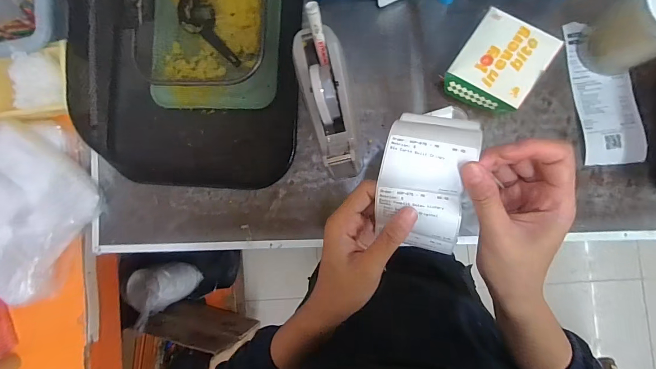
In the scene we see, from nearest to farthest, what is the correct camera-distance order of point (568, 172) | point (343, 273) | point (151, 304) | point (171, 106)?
1. point (568, 172)
2. point (343, 273)
3. point (171, 106)
4. point (151, 304)

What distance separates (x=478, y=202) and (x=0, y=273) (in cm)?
77.0

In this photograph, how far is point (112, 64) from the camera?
59.3 cm

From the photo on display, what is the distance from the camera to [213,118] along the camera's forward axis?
569 mm

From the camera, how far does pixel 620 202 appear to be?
476mm

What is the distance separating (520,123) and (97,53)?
2.352ft

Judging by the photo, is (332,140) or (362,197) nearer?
(362,197)

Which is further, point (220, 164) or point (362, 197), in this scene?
point (220, 164)

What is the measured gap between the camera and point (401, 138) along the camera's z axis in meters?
0.240

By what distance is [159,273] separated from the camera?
1.072 m

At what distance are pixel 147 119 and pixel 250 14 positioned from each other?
0.252 metres

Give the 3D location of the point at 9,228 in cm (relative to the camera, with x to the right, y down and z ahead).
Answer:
(-55.5, 7.7, 58.5)

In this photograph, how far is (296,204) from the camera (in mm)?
551

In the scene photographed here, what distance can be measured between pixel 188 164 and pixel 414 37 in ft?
1.402

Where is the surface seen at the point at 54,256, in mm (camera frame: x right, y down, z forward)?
(-479, 127, 587)

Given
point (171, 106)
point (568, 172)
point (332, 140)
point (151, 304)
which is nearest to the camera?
point (568, 172)

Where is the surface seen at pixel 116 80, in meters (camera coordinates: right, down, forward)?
(-0.374, -0.183, 0.593)

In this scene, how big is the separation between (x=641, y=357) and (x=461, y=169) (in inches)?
60.81

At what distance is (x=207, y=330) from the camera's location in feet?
3.736

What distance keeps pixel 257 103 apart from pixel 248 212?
18.0cm

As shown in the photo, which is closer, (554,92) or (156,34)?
(554,92)

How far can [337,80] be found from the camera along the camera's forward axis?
1.502 feet

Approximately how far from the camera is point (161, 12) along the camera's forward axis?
566 millimetres
